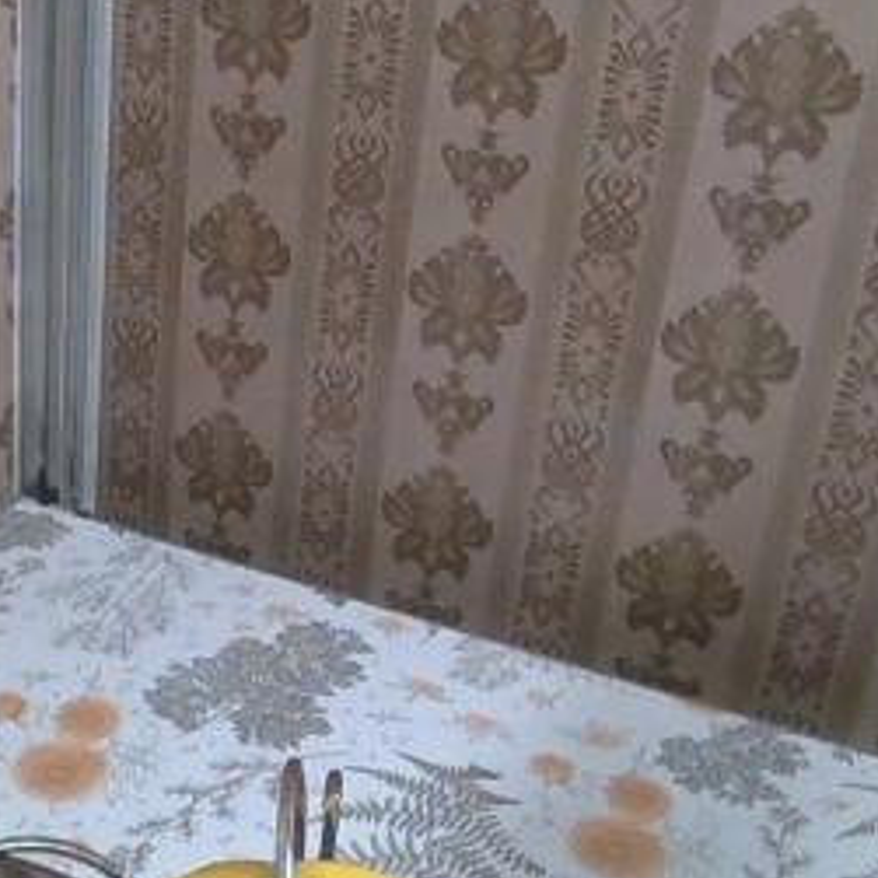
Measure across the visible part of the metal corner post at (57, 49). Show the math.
Actual size: about 5.3 cm
Edge pixels: (21, 49), (112, 50)
Apparent size = sqrt((112 - 21)^2 + (50 - 49)^2) = 91 px
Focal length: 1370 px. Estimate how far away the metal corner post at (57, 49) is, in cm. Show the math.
Depth = focal length * actual size / apparent size = 1370 * 5.3 / 91 = 79.8 cm
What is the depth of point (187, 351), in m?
0.843
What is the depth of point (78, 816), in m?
0.563
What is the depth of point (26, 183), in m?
0.823
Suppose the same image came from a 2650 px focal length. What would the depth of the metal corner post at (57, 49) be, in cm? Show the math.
Depth = focal length * actual size / apparent size = 2650 * 5.3 / 91 = 154.3 cm
